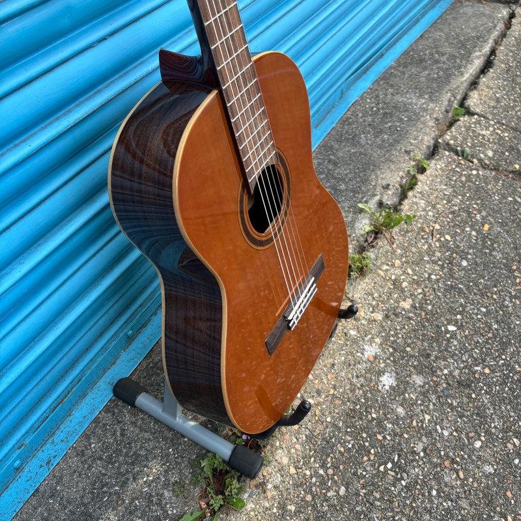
Prompt: Camera-to-black rubber foot at (245, 461) range?
Response: 106.6 centimetres.

Prompt: Camera-to-guitar bridge range?
Response: 107.4 centimetres.

Prompt: Camera-to-guitar body range?
Response: 91.8 centimetres.

Prompt: Camera-to-fret wire at (233, 58) range?
Response: 87.7 centimetres.

Prompt: Camera-to-gray metal tube at (185, 426) range?
Response: 111.4 centimetres.

Prompt: Camera-to-guitar stand at (200, 433) range?
Response: 110.3 centimetres.

Prompt: What's the physical length of the guitar body?
Response: 50.8 centimetres.

Prompt: How about the gray metal tube at (185, 426), does it exceed 4 centimetres across? True or false?
Response: False.

